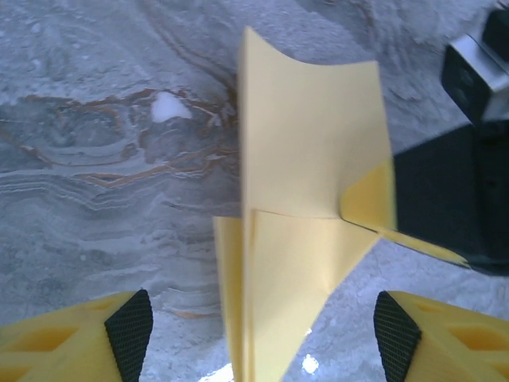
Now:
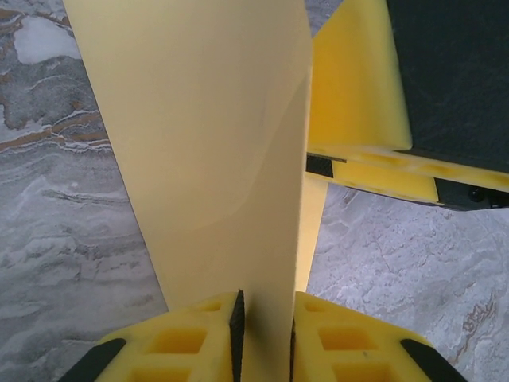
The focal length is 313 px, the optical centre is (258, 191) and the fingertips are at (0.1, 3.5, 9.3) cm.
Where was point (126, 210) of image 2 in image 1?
[206, 216]
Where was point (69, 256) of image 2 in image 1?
[174, 241]
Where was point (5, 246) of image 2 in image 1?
[143, 231]
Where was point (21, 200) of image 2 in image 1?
[151, 206]
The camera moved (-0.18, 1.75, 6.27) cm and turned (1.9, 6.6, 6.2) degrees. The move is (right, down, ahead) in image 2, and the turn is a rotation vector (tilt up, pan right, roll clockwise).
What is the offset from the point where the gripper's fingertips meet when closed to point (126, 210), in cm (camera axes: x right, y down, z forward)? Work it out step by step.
In image 1: (206, 216)
Lens distortion: small
Corrected for the turn = (206, 216) rotated by (-1.9, -6.6, -6.2) degrees = (172, 235)
Parallax in x = 172 - 126 = 46 px
Pixels from centre = 172 - 258 = -86 px
Depth = (focal length * move right - pixels from centre * move ahead) / parallax = (313 * (-0.18) - (-86) * 6.27) / 46 = (-56.34 - (-539.22)) / 46 = 482.88 / 46 = 10.5 cm
Right of the camera = (x - centre x) * depth / focal length = (126 - 258) * 10.5 / 313 = -4.4 cm
Down from the camera = (y - centre y) * depth / focal length = (210 - 191) * 10.5 / 313 = 0.6 cm
Offset = (right, down, depth) - fingertips = (-4.4, 0.6, 10.5) - (0.1, 3.5, 9.3) = (-4.5, -2.9, 1.2) cm
Between the fingers? no
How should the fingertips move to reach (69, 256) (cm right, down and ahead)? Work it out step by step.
In image 1: (174, 241)
Lens distortion: small
Corrected for the turn = (174, 241) rotated by (-1.9, -6.6, -6.2) degrees = (140, 265)
Parallax in x = 140 - 69 = 71 px
Pixels from centre = 140 - 258 = -118 px
Depth = (focal length * move right - pixels from centre * move ahead) / parallax = (313 * (-0.18) - (-118) * 6.27) / 71 = (-56.34 - (-739.86)) / 71 = 683.52 / 71 = 9.6 cm
Right of the camera = (x - centre x) * depth / focal length = (69 - 258) * 9.6 / 313 = -5.8 cm
Down from the camera = (y - centre y) * depth / focal length = (256 - 191) * 9.6 / 313 = 2.0 cm
Offset = (right, down, depth) - fingertips = (-5.8, 2.0, 9.6) - (0.1, 3.5, 9.3) = (-5.9, -1.5, 0.3) cm
Between the fingers? no
